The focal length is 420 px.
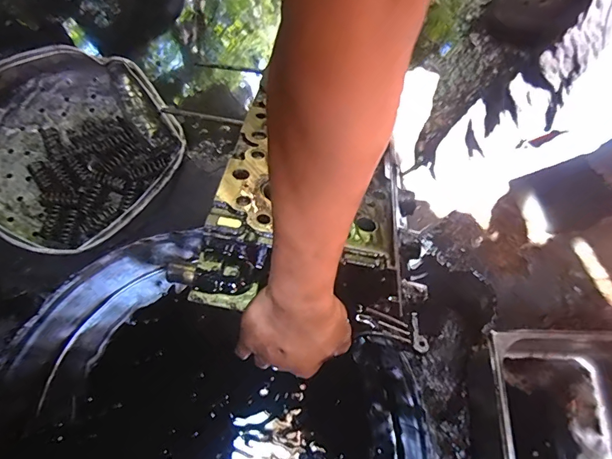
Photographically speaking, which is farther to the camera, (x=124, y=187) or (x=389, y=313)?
(x=124, y=187)

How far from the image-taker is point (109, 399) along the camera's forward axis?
2.109 ft

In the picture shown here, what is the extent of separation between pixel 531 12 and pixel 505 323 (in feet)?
2.30

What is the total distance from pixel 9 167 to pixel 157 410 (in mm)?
551

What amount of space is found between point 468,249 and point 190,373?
54.9 cm

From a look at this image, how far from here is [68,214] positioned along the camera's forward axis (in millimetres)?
737

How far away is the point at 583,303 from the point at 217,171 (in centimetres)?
71.9

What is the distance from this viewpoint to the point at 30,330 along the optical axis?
0.52 meters

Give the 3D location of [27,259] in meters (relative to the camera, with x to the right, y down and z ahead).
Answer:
(-0.518, 0.056, 0.729)

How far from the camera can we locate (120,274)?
651 mm

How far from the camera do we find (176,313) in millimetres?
694

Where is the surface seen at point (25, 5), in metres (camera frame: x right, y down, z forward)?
(-0.675, -0.539, 0.937)

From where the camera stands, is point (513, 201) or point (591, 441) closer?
point (591, 441)

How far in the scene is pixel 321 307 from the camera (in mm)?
342

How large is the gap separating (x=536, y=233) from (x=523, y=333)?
295mm

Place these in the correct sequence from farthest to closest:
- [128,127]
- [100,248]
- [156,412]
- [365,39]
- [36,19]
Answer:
[36,19], [128,127], [100,248], [156,412], [365,39]

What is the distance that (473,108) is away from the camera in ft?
2.07

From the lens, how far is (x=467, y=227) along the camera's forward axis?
2.699ft

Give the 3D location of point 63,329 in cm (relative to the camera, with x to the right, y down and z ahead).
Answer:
(-37.8, 15.6, 61.5)

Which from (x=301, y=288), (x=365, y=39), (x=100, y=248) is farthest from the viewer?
(x=100, y=248)

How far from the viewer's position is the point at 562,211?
872 mm

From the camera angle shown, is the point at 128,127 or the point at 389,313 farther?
the point at 128,127

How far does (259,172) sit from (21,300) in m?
0.55
